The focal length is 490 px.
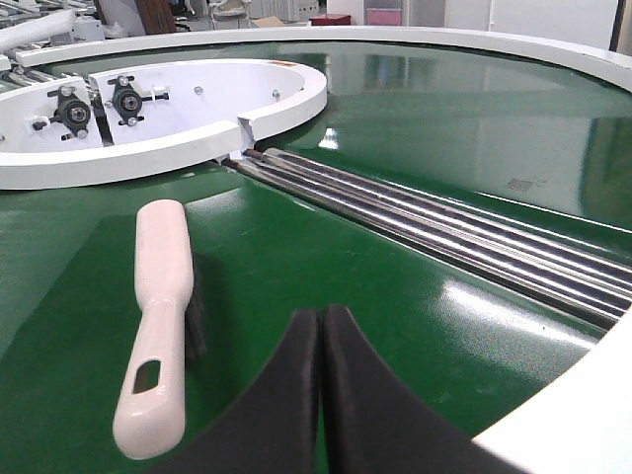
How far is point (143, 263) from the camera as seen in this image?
13.11 inches

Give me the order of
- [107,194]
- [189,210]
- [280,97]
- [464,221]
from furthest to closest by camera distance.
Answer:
[280,97] → [107,194] → [189,210] → [464,221]

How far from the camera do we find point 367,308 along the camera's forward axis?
0.360 meters

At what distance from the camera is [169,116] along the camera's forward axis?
1.122 meters

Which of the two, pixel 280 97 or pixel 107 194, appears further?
pixel 280 97

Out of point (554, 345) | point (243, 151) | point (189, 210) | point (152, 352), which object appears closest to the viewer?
point (152, 352)

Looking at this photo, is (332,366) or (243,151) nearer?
(332,366)

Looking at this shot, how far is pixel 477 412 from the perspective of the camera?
10.80 inches

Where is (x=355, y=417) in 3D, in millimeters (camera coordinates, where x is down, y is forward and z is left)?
(29, 73, -6)

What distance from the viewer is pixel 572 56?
984mm

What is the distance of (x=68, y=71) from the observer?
1350 millimetres

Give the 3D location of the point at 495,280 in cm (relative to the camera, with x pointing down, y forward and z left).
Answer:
(4.8, 39.4, -14.3)

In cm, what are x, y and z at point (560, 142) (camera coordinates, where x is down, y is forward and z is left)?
(-10.2, 64.2, -31.8)

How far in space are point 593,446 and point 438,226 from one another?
272 millimetres

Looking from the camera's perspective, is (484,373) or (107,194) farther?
(107,194)

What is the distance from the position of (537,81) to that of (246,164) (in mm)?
607

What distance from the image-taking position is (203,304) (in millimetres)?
380

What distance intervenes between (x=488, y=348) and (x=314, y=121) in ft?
1.810

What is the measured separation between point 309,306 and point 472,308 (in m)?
0.118

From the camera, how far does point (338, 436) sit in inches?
3.38

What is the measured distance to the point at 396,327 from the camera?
340 mm

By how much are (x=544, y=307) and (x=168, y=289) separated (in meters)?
0.258

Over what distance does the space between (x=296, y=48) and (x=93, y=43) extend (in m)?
0.649
